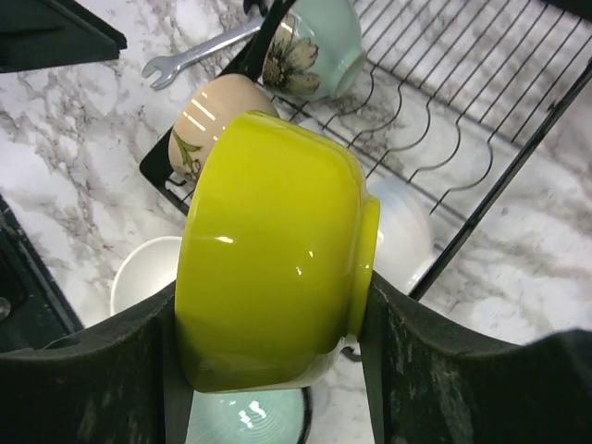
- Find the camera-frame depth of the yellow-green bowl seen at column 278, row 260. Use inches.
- 3.9 inches
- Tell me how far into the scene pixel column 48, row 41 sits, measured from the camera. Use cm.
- 24.1 centimeters
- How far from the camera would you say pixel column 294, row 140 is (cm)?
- 11.6 centimeters
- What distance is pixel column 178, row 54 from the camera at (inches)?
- 18.7 inches
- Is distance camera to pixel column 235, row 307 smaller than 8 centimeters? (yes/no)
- No
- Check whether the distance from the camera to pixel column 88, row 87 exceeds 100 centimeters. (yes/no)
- No
